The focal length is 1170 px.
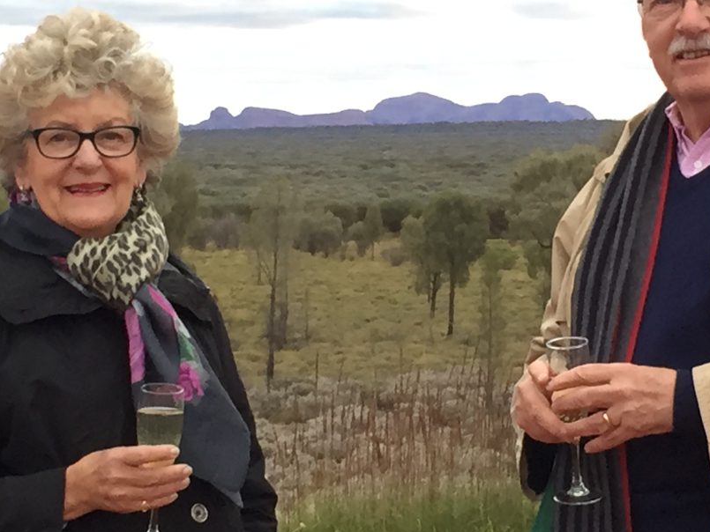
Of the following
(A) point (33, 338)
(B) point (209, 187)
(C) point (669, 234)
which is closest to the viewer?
(A) point (33, 338)

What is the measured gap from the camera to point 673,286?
8.60ft

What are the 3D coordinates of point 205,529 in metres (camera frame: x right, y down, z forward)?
(-0.31, 0.54, 2.42)

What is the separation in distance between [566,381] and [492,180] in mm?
41951

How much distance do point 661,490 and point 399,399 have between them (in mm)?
5549

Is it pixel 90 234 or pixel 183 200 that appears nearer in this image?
pixel 90 234

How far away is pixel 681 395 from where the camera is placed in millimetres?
2430

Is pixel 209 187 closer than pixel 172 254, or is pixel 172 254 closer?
pixel 172 254

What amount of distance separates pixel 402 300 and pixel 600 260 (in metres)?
23.1

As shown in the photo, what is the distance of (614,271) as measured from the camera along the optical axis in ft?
8.94

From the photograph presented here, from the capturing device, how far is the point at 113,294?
91.7 inches

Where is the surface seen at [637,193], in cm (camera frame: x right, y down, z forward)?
(68, -17, 279)

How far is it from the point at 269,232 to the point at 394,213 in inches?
353

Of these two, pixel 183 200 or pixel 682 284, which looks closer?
pixel 682 284

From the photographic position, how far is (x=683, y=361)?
2577 millimetres

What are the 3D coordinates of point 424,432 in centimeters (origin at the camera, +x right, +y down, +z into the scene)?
(39, 94, 660)

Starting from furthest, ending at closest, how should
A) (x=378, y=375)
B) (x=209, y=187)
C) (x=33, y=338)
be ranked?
(x=209, y=187) > (x=378, y=375) > (x=33, y=338)

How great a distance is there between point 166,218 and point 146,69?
12930mm

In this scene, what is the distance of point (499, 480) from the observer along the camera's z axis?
5973 millimetres

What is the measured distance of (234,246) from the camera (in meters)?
27.1

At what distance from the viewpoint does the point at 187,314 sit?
2626mm

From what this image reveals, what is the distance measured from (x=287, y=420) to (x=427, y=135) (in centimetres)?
6277

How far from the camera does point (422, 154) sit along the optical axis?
59.8 metres
